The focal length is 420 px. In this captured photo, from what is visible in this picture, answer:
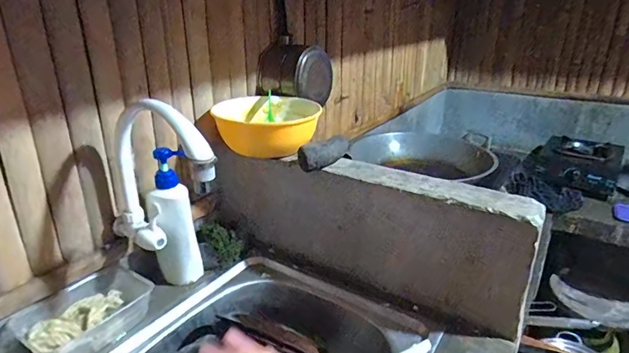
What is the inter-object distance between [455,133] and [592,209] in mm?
840

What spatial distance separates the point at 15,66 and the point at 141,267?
1.199 feet

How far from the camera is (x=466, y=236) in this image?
0.63 m

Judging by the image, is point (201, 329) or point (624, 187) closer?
point (201, 329)

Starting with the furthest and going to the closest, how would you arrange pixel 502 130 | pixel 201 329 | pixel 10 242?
pixel 502 130 → pixel 201 329 → pixel 10 242

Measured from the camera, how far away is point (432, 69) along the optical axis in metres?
2.17

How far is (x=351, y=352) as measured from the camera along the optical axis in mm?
719

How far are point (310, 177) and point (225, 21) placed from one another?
361 millimetres

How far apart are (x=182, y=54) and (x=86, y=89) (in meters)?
0.19

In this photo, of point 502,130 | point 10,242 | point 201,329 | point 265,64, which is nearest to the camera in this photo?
point 10,242

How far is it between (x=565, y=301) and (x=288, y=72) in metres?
1.35

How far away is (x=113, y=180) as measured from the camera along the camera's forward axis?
66.3 centimetres

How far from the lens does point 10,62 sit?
1.739ft

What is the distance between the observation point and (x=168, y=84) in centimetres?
73.6

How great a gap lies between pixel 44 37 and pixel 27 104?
93 millimetres

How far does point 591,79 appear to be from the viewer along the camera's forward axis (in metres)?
1.75

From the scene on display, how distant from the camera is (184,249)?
713 mm

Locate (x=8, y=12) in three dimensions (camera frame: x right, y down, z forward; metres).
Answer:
(-0.380, -0.204, 0.516)

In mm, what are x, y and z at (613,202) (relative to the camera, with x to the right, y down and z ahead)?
(1095, 97, 1524)

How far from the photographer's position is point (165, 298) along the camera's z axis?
28.91 inches

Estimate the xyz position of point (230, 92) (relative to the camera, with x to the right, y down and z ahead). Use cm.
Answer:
(-17.7, -17.7, 87.2)

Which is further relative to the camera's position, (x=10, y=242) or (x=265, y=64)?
(x=265, y=64)

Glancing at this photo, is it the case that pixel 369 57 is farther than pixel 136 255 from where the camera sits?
Yes
